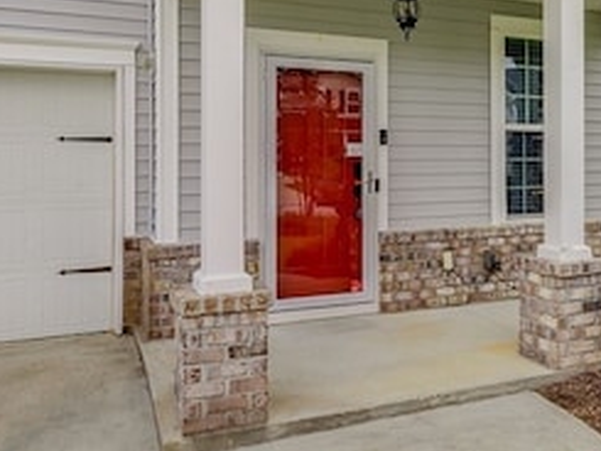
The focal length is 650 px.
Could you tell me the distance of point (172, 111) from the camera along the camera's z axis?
17.3ft

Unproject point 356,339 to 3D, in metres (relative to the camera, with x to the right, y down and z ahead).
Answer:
(0.47, 0.85, 5.12)

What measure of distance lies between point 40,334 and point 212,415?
2.69 metres

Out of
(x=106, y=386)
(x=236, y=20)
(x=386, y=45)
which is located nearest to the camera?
(x=236, y=20)

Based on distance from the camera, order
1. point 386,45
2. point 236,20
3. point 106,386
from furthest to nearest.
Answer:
point 386,45, point 106,386, point 236,20

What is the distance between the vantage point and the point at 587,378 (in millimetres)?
4181

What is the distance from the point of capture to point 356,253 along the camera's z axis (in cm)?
585

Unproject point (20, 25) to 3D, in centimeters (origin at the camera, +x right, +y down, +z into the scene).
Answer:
(-208, -157, 534)

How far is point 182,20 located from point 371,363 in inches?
120

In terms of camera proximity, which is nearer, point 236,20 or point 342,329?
point 236,20

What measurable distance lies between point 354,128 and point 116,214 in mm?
2090

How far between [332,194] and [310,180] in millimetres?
236

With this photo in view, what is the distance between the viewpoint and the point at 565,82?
13.9ft

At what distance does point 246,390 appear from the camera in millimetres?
3666

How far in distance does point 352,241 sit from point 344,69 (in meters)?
1.51

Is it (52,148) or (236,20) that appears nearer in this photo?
(236,20)

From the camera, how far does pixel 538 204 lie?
20.6ft

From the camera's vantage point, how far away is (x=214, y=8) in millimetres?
3482

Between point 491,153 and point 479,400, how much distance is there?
2.78 meters

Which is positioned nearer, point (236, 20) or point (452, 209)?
point (236, 20)

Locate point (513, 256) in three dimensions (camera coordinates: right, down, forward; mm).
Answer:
(2103, 290, 6177)

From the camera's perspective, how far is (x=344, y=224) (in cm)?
579

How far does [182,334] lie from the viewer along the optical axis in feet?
11.8
